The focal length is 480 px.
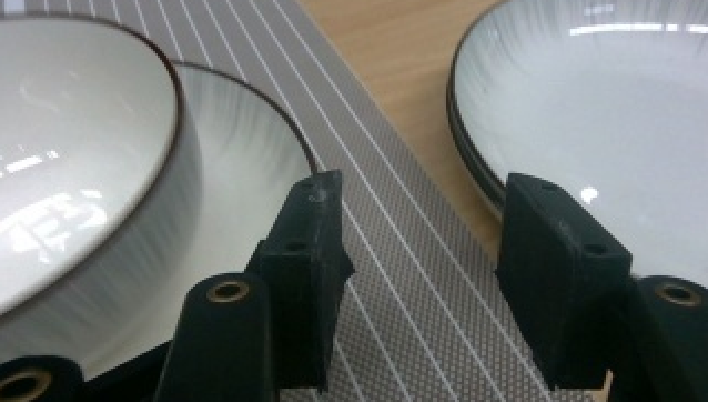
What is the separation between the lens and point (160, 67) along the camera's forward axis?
0.137 m

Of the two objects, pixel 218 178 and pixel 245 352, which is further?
pixel 218 178

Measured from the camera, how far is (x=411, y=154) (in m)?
0.210

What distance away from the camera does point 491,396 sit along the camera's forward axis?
145 mm

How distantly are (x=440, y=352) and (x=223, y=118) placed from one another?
125 millimetres

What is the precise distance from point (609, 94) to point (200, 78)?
0.180 meters

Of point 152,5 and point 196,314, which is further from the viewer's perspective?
point 152,5

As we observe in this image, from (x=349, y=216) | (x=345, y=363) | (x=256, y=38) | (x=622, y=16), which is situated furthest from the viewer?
(x=256, y=38)

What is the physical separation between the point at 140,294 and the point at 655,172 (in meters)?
0.187

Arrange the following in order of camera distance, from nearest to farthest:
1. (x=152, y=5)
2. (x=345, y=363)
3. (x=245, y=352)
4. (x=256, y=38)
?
(x=245, y=352), (x=345, y=363), (x=256, y=38), (x=152, y=5)

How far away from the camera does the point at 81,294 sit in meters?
0.101

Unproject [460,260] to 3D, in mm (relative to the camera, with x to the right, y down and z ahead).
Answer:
(39, 22, 175)

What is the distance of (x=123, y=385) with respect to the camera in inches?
2.67

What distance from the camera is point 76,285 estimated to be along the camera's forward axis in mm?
99

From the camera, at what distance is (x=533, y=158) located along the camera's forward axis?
7.38 inches

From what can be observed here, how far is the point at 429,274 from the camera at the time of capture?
17.2 cm

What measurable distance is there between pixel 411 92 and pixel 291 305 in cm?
17.9

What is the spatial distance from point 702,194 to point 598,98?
0.060 meters

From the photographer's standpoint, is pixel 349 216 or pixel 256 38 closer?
pixel 349 216

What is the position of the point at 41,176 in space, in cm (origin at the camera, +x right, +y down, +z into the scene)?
(-10.3, -0.8, 16.5)

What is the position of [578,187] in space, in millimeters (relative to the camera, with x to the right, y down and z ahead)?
(86, -5, 179)

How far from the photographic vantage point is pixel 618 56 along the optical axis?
22.2 centimetres

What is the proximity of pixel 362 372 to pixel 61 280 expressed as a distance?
0.091 metres
